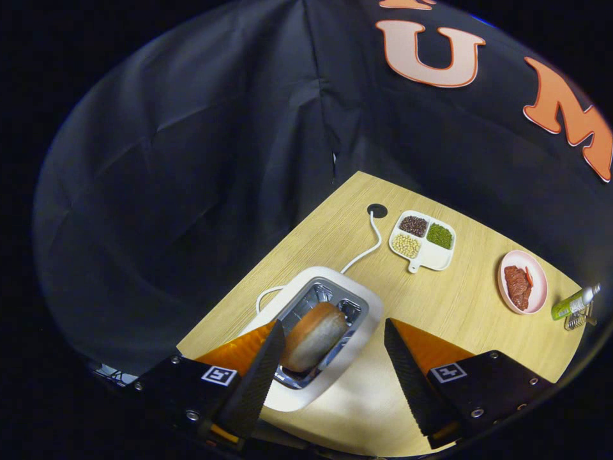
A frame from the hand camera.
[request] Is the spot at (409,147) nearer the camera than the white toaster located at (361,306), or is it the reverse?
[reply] The white toaster located at (361,306).
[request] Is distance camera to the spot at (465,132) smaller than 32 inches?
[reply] Yep.
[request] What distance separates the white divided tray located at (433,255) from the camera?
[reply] Approx. 16 inches.
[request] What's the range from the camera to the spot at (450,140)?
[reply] Approx. 19 inches.
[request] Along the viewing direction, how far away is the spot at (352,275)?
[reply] Approx. 16 inches.
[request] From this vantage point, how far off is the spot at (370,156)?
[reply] Approx. 32 inches.
